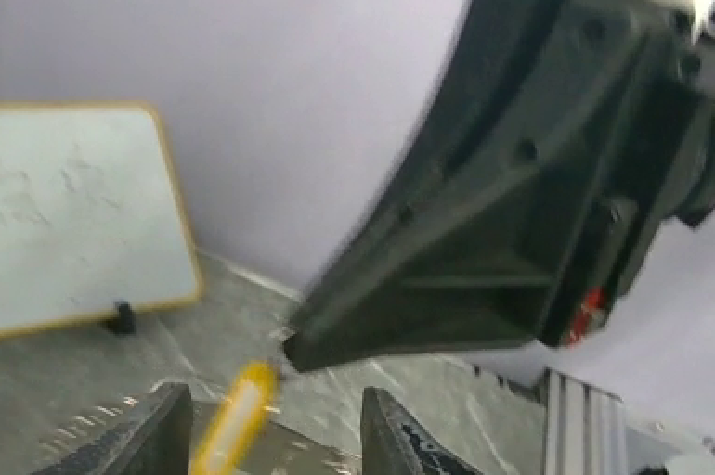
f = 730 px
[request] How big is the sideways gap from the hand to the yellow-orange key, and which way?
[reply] Probably 2.0 cm left.
